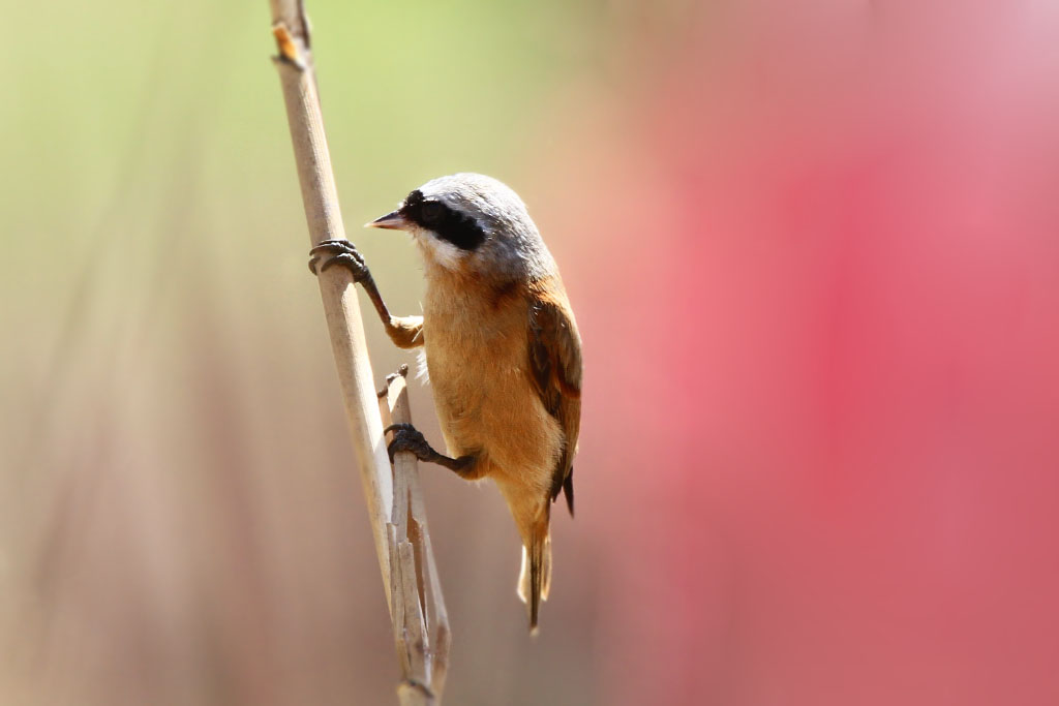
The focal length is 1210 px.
If I'm looking through this camera, how far away is point column 720, row 354, in millimetres? Roughly is fine. Answer in a sentence.
Answer: I'd say 361 mm.
Which is at a greater distance from the camera, point column 208, row 456 or the small bird at column 487, row 351? Answer in a sentence.
Answer: Point column 208, row 456 sits farther back.
From point column 1054, row 552, how far is the small bird at column 487, row 351, in millimetres? Roughly is fine. Tell me briefly.
Answer: 170 mm
How far into the scene is point column 103, row 66, counting from the camera, in millimetres? Roughly is fine. Tell me briefly.
Answer: Around 304 mm.
what is distance of point column 1054, row 552 to the camera
Measure in millimetres. Roughly is fine. Tell me briefly.
Answer: About 320 mm from the camera.
